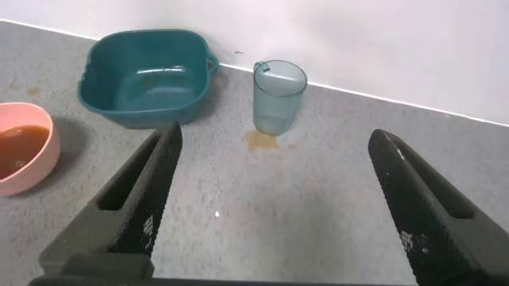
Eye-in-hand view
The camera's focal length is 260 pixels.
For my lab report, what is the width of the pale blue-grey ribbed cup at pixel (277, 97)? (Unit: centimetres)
7.7 centimetres.
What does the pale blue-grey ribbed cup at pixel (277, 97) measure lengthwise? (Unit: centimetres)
12.8 centimetres.
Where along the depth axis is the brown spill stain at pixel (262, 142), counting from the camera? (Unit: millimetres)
463 millimetres.
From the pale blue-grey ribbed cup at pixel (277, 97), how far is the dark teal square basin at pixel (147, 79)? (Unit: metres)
0.300 metres.
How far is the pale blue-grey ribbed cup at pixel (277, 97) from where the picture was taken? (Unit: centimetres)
38.1 centimetres.
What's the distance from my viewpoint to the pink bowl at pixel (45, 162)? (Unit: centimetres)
35.9 centimetres.
